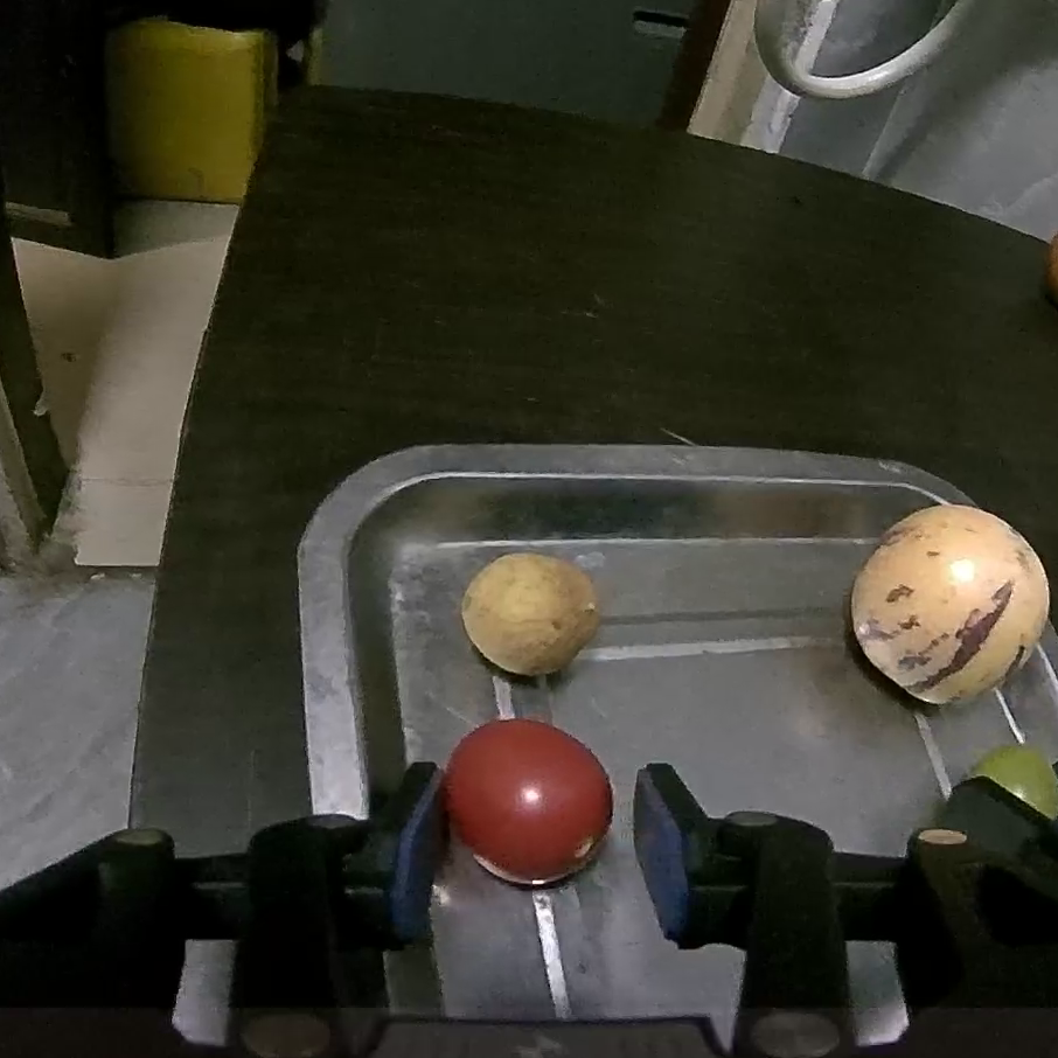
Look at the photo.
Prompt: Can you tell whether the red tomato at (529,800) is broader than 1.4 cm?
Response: Yes

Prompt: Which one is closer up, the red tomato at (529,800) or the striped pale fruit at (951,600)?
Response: The red tomato

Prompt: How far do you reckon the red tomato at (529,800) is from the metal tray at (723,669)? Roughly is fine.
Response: Around 8 cm

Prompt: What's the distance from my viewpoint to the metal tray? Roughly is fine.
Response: Around 21 cm

